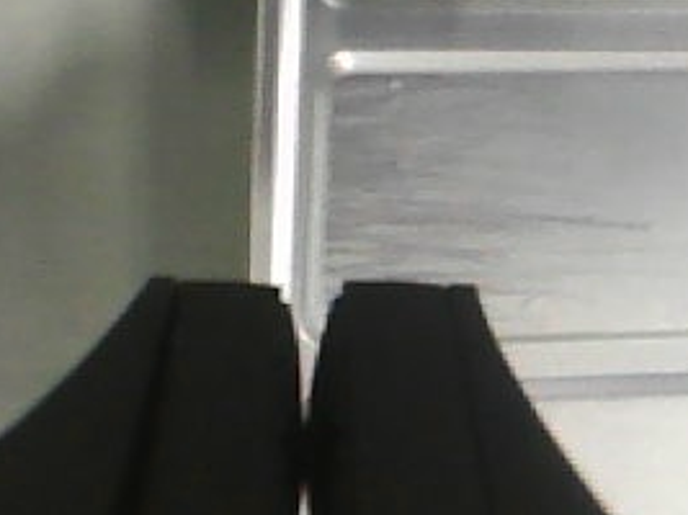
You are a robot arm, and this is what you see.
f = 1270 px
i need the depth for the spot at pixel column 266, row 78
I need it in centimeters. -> approximately 15.9 centimeters
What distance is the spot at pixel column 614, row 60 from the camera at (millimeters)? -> approximately 166 millimeters
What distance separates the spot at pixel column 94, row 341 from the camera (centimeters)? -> approximately 17.2 centimeters
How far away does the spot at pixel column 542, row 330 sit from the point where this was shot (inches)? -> approximately 7.1 inches
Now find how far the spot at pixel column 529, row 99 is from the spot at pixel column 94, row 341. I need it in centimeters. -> approximately 6.6 centimeters
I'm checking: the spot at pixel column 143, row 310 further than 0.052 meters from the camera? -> yes
